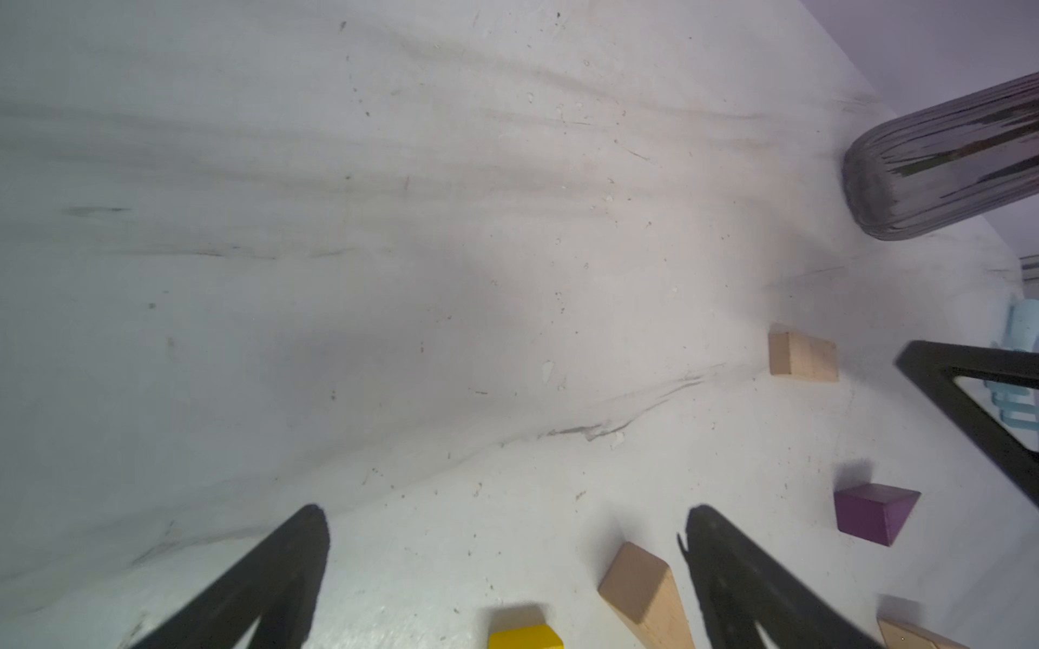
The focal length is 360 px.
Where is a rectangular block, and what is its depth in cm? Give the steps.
Location: (802, 357)
Edge pixels: (803, 334), (803, 379)
Size in the image = 379 − 334 = 45 px
True size ≈ 3.0 cm
Depth = focal length × true size ÷ size in the image = 360 × 3.0 ÷ 45 = 24.0 cm
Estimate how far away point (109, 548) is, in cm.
11.1
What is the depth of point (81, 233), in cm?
11.8
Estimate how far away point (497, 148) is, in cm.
18.7
